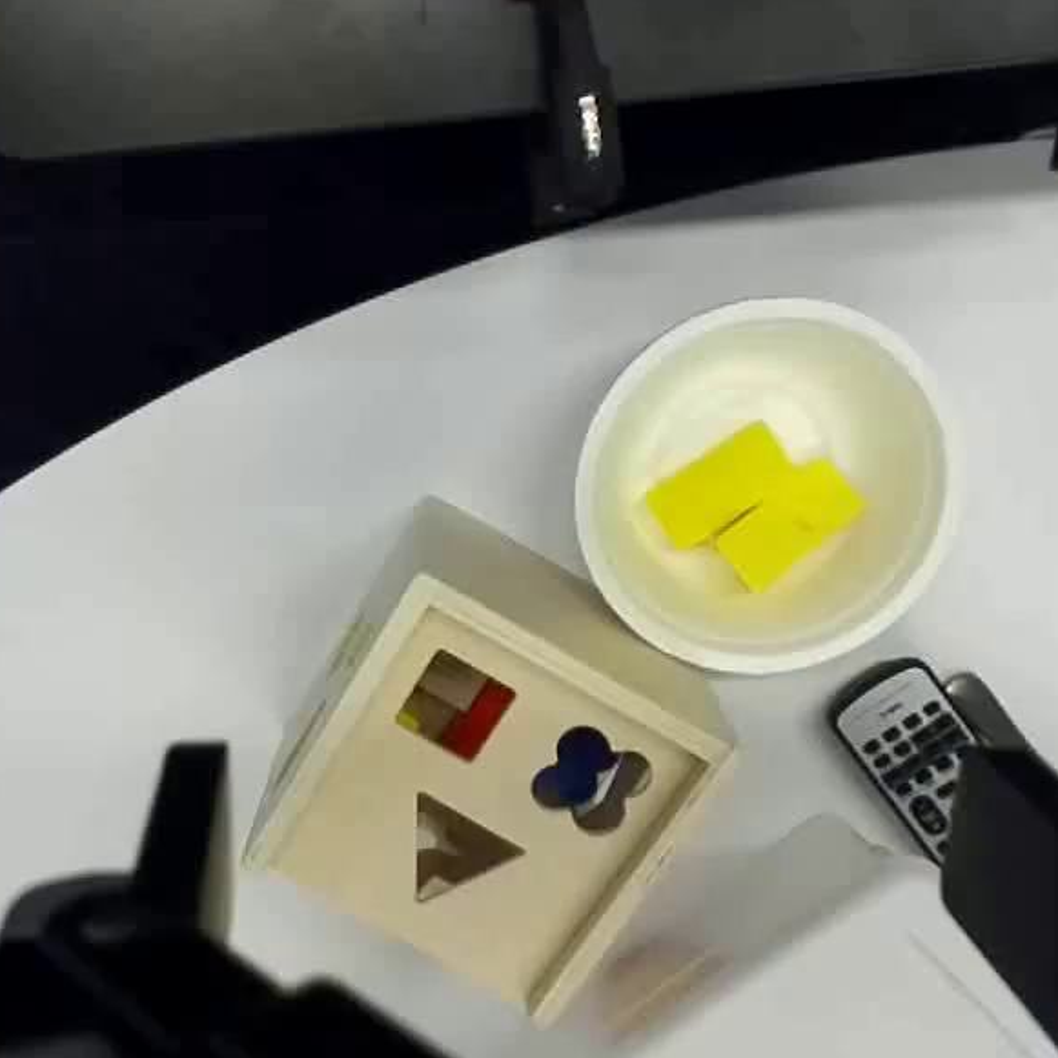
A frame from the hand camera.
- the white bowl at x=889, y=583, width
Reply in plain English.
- The white bowl at x=889, y=583: about 0.148 meters.
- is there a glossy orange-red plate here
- no
